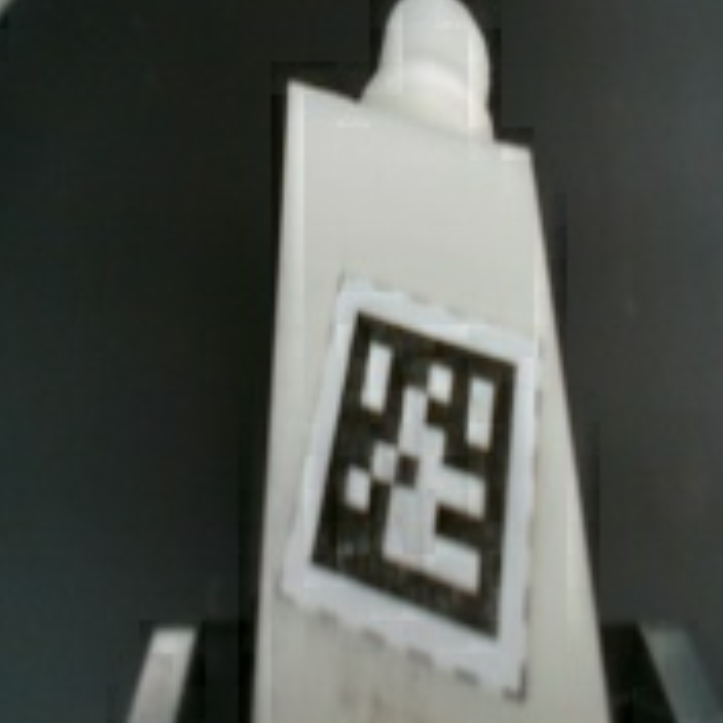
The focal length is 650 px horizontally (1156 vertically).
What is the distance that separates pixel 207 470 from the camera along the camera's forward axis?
0.164m

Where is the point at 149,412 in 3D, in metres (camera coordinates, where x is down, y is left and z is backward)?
(0.007, 0.053, -0.165)

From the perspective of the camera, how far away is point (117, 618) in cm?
16.1

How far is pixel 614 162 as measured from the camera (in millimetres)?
173

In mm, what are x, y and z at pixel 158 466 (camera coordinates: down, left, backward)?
(15, 51, -164)

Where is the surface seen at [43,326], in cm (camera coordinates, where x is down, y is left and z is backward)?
(-0.5, 8.1, -16.7)

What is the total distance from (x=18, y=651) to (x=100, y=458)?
0.031 m

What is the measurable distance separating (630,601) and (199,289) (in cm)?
11.7

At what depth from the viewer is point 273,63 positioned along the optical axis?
0.175m

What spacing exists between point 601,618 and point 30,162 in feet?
0.525

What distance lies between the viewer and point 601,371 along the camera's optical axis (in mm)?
167

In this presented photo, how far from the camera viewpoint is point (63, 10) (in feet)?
0.578

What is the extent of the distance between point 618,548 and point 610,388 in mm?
23

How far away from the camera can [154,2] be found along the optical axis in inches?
6.95

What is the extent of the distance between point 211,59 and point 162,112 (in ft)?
0.050

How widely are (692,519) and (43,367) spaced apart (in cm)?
16.5

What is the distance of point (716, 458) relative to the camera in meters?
0.165

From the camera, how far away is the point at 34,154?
6.76 inches
